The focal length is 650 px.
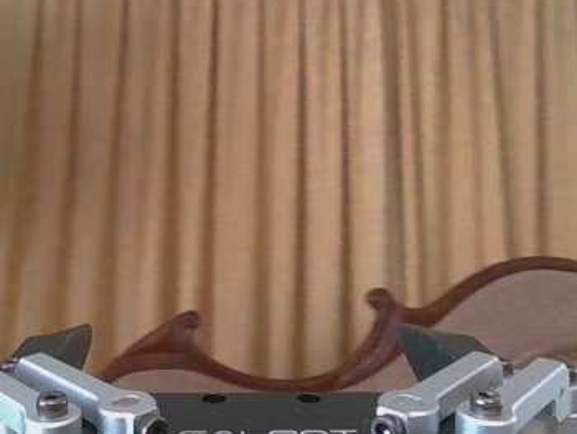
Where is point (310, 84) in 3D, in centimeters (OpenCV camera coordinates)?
(8.1, -50.7, 249.7)

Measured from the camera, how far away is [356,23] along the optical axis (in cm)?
253.3

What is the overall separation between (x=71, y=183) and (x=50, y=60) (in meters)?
0.48

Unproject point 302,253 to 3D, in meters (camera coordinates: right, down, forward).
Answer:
(0.046, 0.132, 2.448)

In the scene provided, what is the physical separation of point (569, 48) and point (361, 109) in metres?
0.93

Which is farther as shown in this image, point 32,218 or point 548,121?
point 548,121

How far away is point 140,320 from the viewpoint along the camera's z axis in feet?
7.55

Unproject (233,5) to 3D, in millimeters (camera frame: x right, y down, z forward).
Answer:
(-217, -825, 2491)

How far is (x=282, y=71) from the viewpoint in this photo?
8.227ft

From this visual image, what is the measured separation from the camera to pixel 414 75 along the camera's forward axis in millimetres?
2607

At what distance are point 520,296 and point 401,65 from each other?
1056 millimetres

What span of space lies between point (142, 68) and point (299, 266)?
0.95 meters

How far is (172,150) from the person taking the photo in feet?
7.88

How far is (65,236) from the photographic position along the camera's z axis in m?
2.31

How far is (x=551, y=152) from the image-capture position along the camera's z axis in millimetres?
2683

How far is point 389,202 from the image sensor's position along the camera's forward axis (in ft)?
8.18

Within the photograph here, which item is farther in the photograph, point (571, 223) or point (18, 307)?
point (571, 223)

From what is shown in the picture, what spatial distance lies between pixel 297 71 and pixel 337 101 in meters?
0.19

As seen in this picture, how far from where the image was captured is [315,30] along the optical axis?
2526mm

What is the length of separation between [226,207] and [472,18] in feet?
4.16
